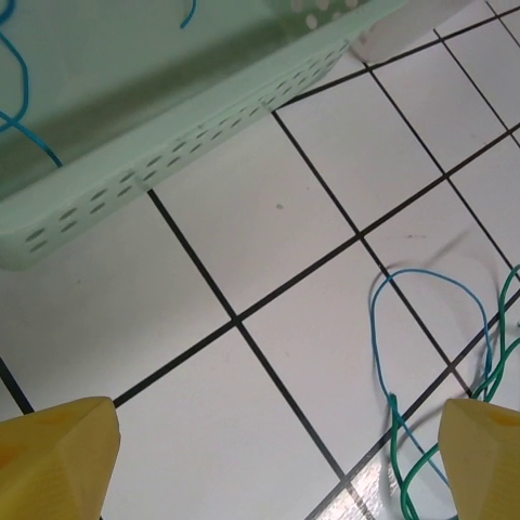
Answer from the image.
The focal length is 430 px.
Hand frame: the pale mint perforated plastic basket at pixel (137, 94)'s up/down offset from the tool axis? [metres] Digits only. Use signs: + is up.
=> 0.050
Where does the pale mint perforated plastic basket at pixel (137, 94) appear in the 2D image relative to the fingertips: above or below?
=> above
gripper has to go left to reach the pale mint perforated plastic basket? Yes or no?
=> yes
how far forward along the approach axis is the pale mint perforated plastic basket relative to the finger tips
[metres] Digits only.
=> 0.190
